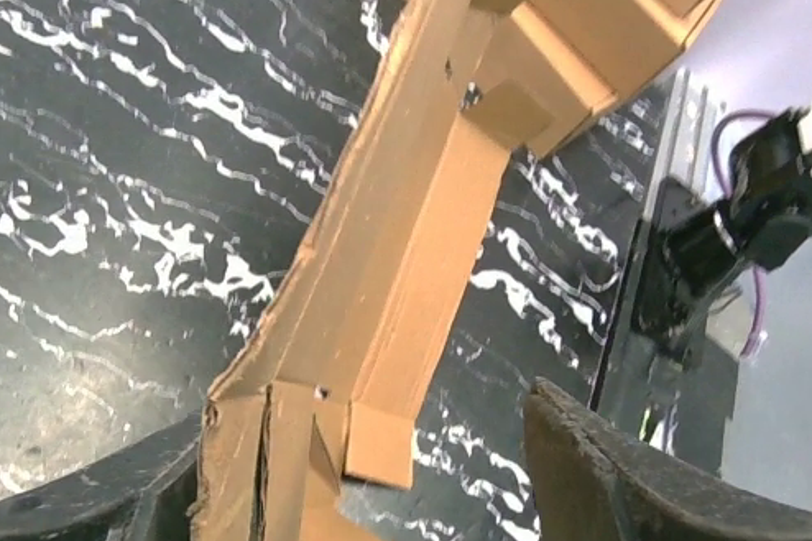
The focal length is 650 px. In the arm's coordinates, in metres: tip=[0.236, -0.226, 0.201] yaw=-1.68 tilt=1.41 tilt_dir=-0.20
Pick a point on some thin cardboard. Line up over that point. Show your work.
Thin cardboard: at (602, 10)
Where the gripper would land: (200, 527)
Offset right in the image: about 0.208 m
Offset up in the image: about 0.376 m
Image right, in the arm's axes = (cos(yaw), sin(yaw)) = (cos(-1.68), sin(-1.68)) = (-0.109, -0.994)
Image up, in the arm's axes = (-sin(yaw), cos(yaw)) = (0.994, -0.109)
Move = offset right * image right + offset up * image up = 0.208 * (-0.109, -0.994) + 0.376 * (0.994, -0.109) = (0.351, -0.248) m
Goal = tip + move = (0.236, -0.226) + (0.351, -0.248) = (0.587, -0.474) m
Length of the move = sqrt(0.351^2 + (-0.248)^2) = 0.430 m
Lined up to begin with (within 0.02 m)? 0.430 >= 0.02, so no
